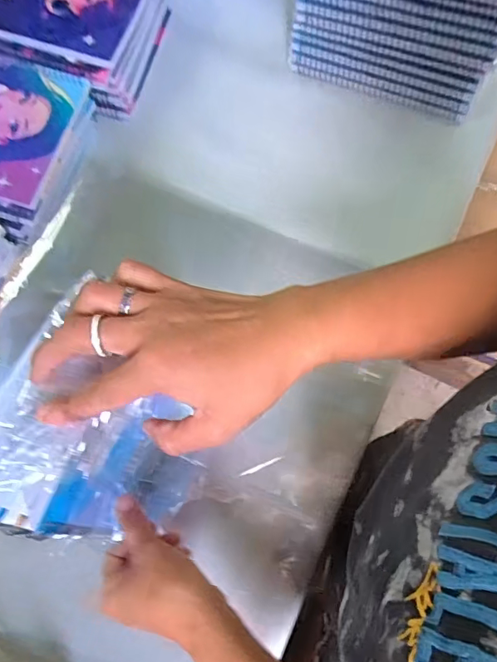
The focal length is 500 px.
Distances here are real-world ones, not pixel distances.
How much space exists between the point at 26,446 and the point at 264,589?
0.26m

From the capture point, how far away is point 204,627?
282 mm

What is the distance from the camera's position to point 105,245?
0.56 metres

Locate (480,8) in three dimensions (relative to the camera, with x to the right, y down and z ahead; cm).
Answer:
(20.0, -25.6, 52.1)

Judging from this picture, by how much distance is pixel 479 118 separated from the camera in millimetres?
598

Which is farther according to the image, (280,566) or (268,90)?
(268,90)

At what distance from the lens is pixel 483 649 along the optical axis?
0.567 feet

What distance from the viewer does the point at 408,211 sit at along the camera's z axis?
1.822 feet

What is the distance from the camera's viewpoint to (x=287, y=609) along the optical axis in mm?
401

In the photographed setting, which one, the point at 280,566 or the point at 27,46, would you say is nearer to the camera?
the point at 280,566

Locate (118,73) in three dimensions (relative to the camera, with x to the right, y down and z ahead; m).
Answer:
(-0.133, -0.239, 0.599)

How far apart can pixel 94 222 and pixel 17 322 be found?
0.14 meters

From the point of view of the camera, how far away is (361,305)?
287mm

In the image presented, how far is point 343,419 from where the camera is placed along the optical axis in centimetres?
48.3

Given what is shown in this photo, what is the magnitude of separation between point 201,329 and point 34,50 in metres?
0.46

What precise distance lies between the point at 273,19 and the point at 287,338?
1.738ft

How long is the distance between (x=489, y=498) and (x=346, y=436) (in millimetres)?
265

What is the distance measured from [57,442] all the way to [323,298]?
0.552ft

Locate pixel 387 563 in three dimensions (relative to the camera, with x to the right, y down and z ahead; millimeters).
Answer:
(81, 140, 267)

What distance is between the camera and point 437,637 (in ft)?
0.64
